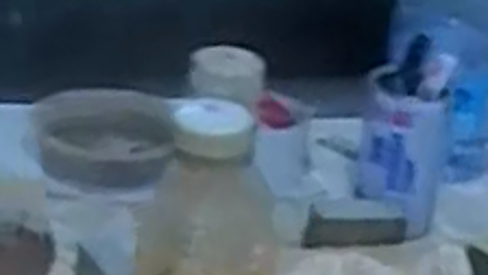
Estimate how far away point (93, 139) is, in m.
1.015
